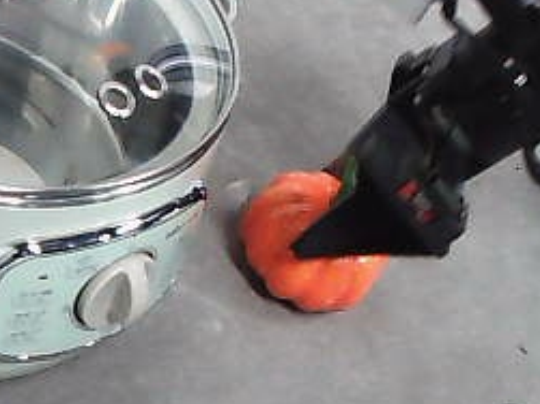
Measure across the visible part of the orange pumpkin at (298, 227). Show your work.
True size ≈ 8.2 cm
Edge pixels: (270, 182), (347, 307)
Apparent size = √((347 − 270)² + (307 − 182)²) = 147 px
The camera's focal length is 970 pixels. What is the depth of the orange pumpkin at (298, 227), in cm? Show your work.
Distance from the camera = focal length × true size ÷ apparent size = 970 × 8.2 ÷ 147 = 54.1 cm
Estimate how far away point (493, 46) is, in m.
0.46
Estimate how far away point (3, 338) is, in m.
0.40
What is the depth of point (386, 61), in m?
0.77
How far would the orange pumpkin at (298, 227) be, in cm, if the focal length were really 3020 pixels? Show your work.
Distance from the camera = focal length × true size ÷ apparent size = 3020 × 8.2 ÷ 147 = 168.5 cm
